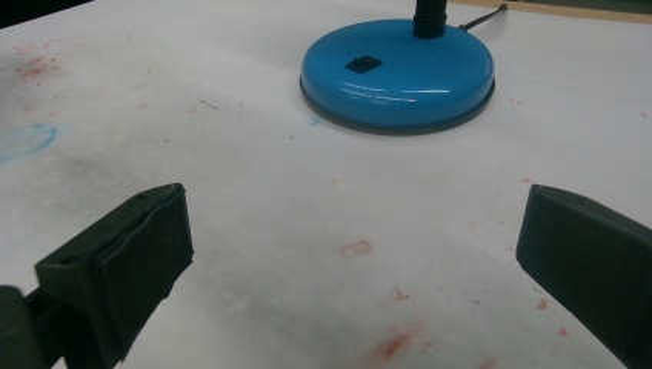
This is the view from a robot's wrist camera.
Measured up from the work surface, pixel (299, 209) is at 0 cm.
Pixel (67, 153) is 0 cm above the work surface.
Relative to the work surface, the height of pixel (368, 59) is 3 cm.
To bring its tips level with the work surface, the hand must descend 5 cm.
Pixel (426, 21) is 4 cm above the work surface.
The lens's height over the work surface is 13 cm.
